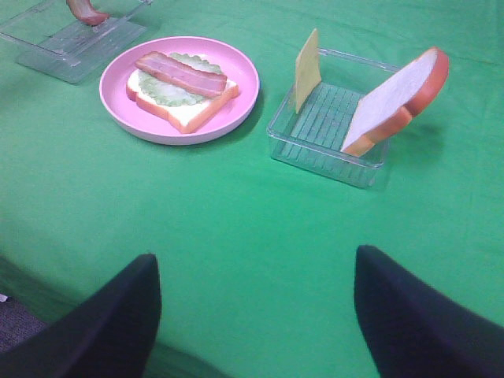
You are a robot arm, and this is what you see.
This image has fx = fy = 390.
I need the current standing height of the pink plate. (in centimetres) 2.9
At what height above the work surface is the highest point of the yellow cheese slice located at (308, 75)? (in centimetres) 6.8
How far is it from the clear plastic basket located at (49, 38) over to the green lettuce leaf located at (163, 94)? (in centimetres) 24.9
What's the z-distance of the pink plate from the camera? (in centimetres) 56.1
